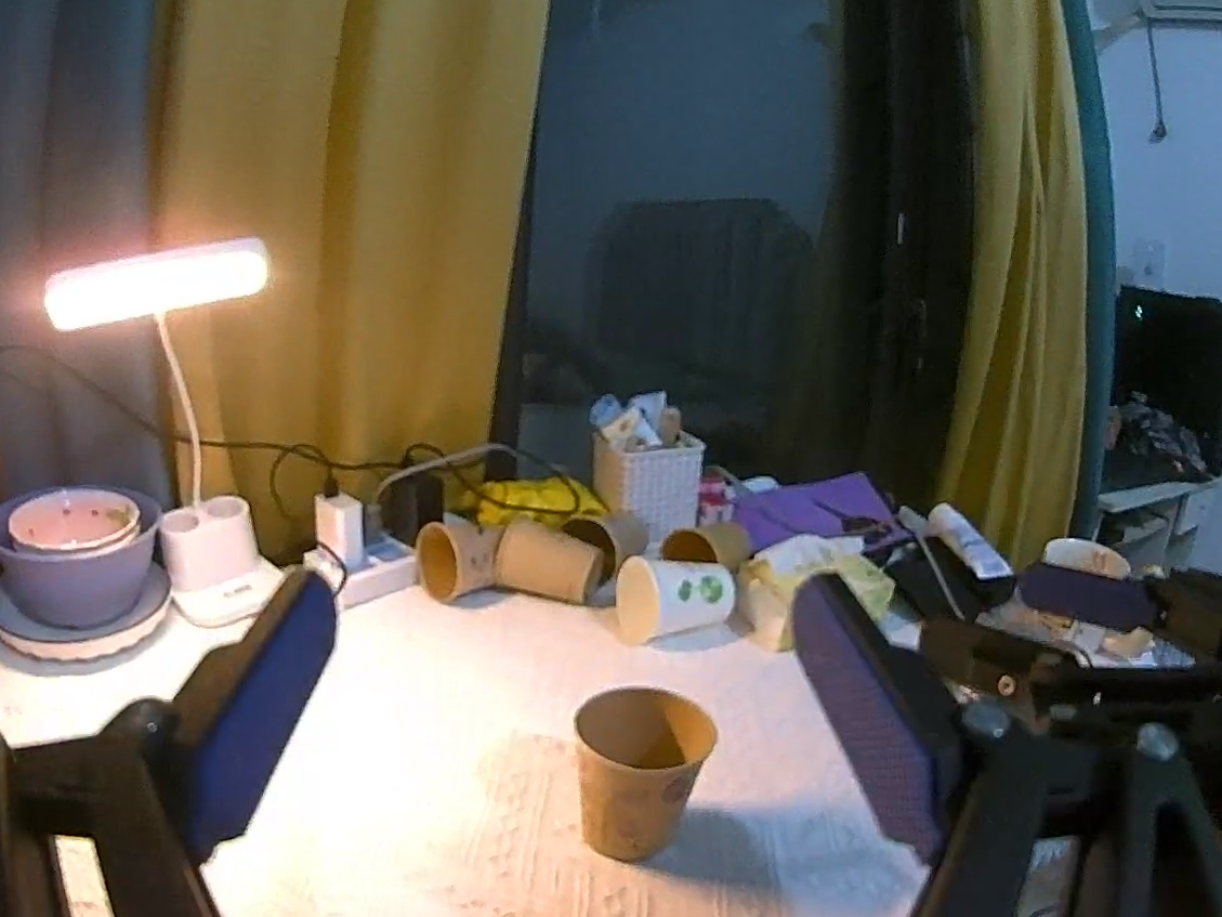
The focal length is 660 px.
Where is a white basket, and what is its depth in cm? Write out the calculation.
Location: (657, 485)
Edge pixels: (594, 489), (698, 489)
Size in the image = 698 − 594 = 104 px
Real size ≈ 11.4 cm
Depth = focal length × real size / size in the image = 660 × 11.4 / 104 = 72.3 cm
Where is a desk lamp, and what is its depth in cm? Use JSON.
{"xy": [224, 584], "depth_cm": 52.7}
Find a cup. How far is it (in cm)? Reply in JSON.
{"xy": [645, 745], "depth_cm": 34.1}
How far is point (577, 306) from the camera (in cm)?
94.8
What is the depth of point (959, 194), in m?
1.04
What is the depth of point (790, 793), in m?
0.35
